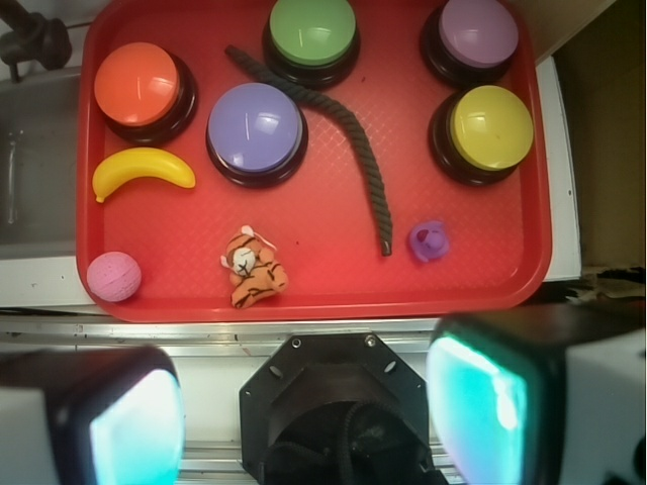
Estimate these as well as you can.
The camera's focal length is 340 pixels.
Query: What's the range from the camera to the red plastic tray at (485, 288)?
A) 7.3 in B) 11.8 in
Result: B)
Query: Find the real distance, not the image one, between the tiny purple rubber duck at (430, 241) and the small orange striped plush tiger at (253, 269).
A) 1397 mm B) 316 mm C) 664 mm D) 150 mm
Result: D)
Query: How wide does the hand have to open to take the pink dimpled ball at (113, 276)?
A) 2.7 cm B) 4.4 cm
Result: B)
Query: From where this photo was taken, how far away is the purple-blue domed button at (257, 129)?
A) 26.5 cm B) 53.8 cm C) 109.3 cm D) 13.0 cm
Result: A)
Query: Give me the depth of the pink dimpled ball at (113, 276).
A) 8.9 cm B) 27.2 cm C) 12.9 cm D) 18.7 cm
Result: B)
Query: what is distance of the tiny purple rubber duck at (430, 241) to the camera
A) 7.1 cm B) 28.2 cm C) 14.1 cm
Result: B)
